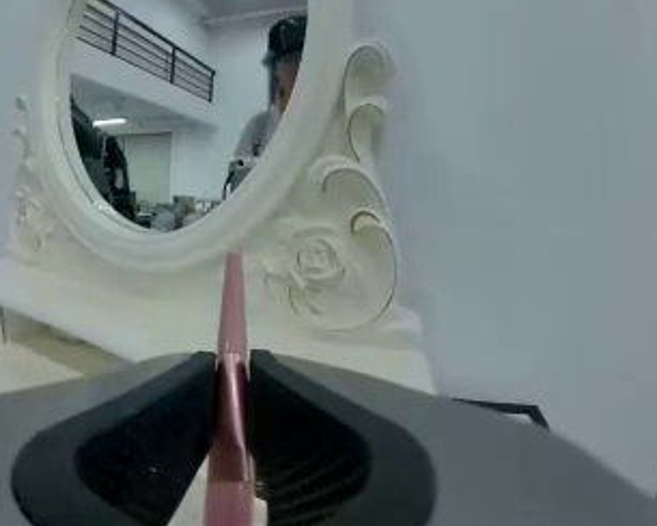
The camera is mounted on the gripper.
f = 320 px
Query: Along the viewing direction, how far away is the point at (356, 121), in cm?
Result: It's about 31.7 centimeters away.
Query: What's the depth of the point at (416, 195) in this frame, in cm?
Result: Roughly 35.3 centimeters.
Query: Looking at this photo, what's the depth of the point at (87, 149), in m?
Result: That's 0.414 meters.
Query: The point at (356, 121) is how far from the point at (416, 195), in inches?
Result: That's roughly 4.0 inches.
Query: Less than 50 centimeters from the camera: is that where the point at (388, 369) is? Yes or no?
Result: yes
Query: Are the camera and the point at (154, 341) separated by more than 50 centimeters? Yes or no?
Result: no
